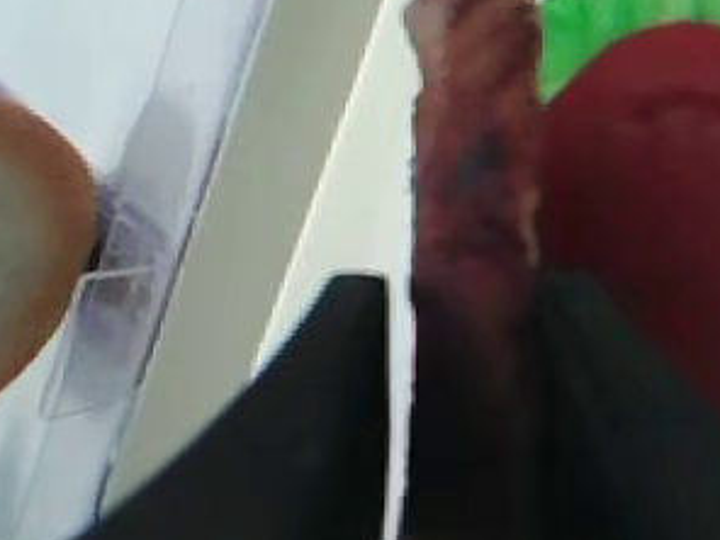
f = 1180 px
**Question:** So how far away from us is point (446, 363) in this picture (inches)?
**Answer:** About 4.4 inches

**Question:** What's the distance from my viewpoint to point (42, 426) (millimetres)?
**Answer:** About 370 millimetres

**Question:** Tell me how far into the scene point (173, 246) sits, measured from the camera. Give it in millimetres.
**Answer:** About 309 millimetres

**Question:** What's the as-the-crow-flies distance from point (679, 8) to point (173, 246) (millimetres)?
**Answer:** About 166 millimetres

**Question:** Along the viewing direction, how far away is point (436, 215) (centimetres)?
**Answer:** About 11.3 centimetres

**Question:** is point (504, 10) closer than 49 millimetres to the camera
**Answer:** Nope

